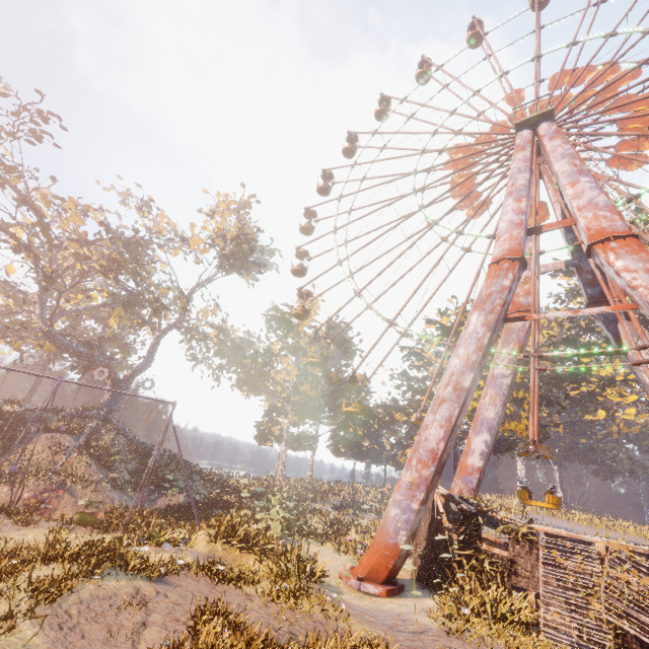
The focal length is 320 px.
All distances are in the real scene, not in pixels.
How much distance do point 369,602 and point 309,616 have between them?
4194 millimetres

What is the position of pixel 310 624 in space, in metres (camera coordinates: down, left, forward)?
(7.80, 0.36, 8.45)

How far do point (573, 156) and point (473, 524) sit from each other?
2020 cm

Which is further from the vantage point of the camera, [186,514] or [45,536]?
[186,514]

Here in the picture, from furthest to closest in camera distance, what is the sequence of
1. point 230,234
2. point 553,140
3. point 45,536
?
point 230,234, point 553,140, point 45,536

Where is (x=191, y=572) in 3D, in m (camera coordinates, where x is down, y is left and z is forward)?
(7.80, 4.20, 10.21)

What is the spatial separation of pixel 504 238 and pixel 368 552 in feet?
55.3

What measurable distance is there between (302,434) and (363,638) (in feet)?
150

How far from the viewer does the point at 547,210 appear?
71.2 feet

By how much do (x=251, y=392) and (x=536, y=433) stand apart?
4145 cm

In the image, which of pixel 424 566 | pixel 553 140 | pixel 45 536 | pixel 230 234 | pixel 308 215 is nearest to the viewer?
pixel 45 536

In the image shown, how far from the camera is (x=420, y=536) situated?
15078mm

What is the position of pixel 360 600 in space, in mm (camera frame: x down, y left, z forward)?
(10086, -1314, 11844)

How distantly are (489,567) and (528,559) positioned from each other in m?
1.53

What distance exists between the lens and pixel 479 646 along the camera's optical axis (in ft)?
29.3

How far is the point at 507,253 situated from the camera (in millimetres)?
17109

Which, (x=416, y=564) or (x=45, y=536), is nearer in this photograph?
(x=45, y=536)

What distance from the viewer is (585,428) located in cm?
6012

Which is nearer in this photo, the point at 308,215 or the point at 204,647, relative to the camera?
the point at 204,647

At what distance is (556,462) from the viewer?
200 feet

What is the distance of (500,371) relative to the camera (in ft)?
67.3

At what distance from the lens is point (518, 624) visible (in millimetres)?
10125

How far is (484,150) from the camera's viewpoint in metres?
24.6
